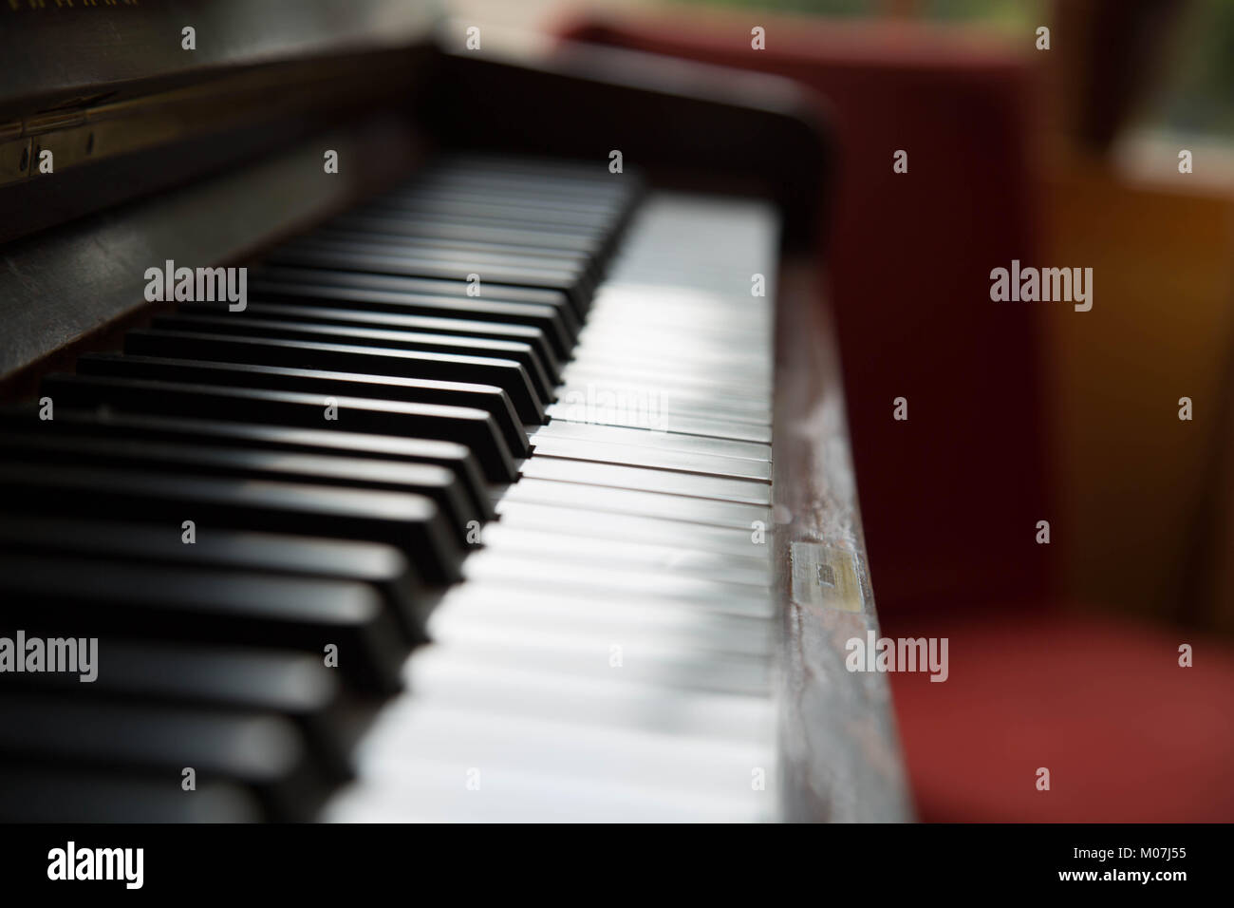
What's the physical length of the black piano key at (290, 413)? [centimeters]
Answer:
The maximum extent of the black piano key at (290, 413) is roughly 9.0 cm.
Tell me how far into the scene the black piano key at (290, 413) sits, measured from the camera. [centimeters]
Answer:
Along the camera's viewing axis, the black piano key at (290, 413) is 31.6 cm out.
